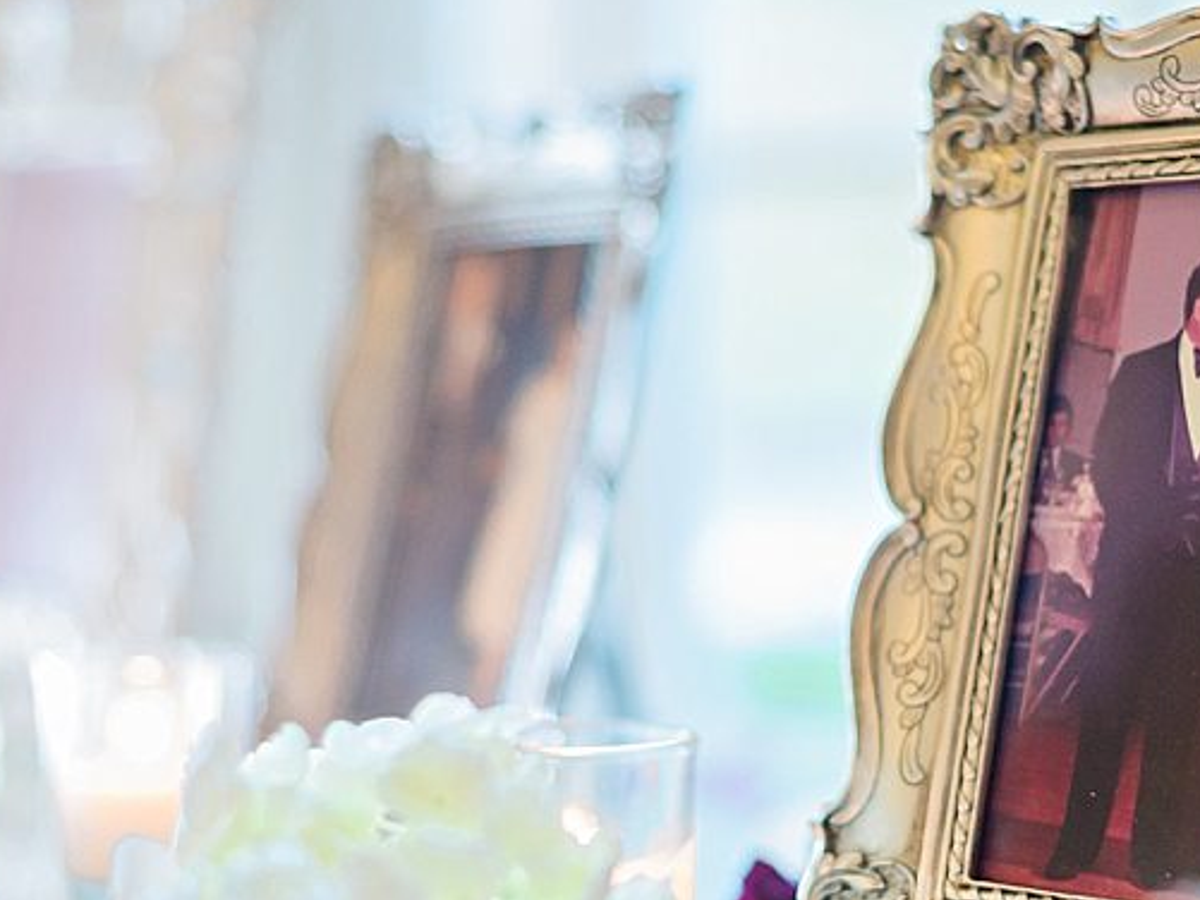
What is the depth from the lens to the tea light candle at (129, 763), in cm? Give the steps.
Opposite edges: (99, 648), (99, 881)
True size across the line of sight ≈ 6.5 cm
Size in the image = 881 − 648 = 233 px
Focal length ≈ 3130 px
Distance from the camera = focal length × true size ÷ size in the image = 3130 × 6.5 ÷ 233 = 87.3 cm
